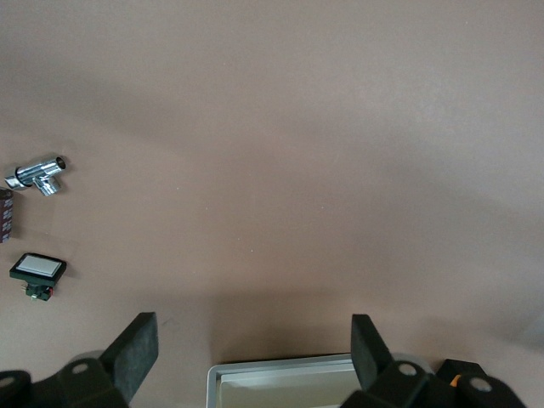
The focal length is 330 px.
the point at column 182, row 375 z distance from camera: 21in
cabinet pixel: cabinet not visible
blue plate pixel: not visible
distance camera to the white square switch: 16in
